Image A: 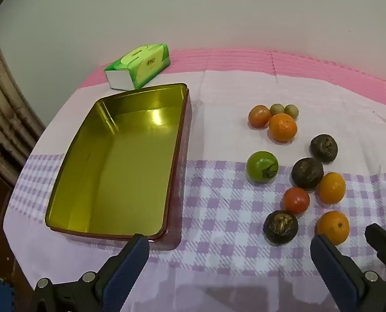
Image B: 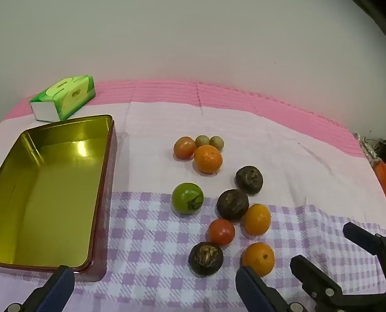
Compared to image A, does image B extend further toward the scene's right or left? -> right
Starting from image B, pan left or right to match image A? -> left
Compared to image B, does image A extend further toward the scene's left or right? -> left
